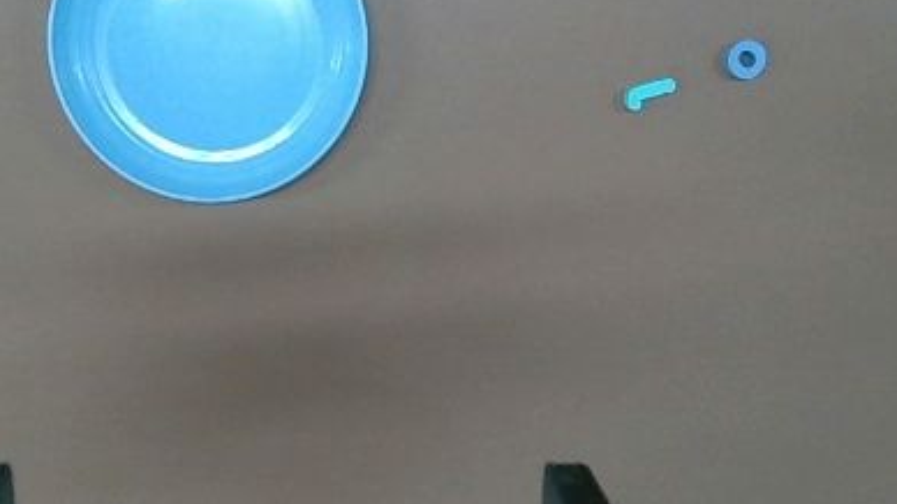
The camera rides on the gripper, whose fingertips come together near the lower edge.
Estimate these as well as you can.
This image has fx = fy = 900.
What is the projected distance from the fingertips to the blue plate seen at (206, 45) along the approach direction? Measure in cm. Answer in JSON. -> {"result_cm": 41.7}
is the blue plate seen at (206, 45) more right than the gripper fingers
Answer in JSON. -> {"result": false}
